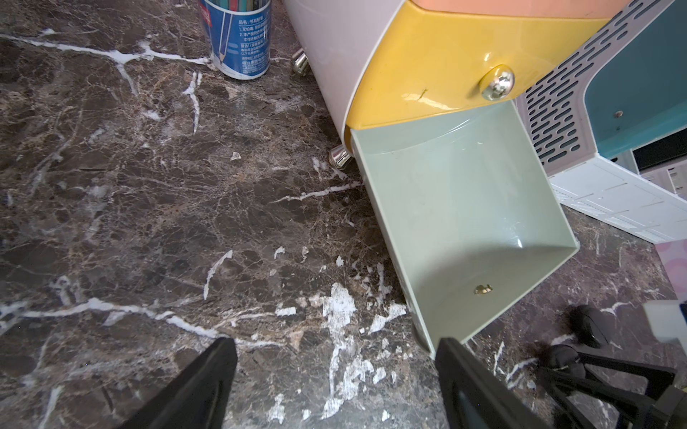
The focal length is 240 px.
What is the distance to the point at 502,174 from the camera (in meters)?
0.27

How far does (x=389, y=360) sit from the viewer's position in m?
0.23

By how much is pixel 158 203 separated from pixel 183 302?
0.09 metres

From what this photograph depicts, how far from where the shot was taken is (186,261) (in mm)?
206

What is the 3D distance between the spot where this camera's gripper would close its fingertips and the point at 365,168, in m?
0.12

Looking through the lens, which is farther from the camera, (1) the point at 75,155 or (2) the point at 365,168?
(1) the point at 75,155

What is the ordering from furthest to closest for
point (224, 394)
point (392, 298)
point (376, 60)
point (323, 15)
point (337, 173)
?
1. point (337, 173)
2. point (392, 298)
3. point (323, 15)
4. point (376, 60)
5. point (224, 394)

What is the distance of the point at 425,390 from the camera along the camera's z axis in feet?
0.78

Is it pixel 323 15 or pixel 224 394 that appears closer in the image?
pixel 224 394

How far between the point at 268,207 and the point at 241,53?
146 millimetres

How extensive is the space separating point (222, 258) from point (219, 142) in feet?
0.36

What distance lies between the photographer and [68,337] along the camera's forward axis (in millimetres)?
170

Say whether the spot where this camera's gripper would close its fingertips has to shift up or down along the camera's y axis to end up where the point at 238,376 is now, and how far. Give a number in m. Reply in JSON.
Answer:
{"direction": "down", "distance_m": 0.072}

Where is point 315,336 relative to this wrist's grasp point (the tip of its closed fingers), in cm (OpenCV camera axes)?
(-1.9, 5.5, 12.5)

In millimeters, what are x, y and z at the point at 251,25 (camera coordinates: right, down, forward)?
(-77, -161, 220)

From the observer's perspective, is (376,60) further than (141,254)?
No

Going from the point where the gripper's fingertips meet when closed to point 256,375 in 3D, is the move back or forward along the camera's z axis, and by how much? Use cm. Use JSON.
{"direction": "forward", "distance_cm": 10.2}

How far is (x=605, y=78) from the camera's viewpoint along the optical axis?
31.3cm

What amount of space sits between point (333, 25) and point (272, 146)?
5.37 inches

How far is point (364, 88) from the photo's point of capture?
148 mm

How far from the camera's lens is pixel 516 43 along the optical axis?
15.7 centimetres

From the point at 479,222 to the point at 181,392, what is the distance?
31.0 cm

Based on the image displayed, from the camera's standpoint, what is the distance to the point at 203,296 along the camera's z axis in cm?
20.2

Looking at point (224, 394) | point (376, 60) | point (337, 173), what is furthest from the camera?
point (337, 173)

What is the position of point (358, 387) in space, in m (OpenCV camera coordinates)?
(0.021, 0.148, 0.219)

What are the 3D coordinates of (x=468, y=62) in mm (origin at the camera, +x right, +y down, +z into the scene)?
(87, -93, 157)
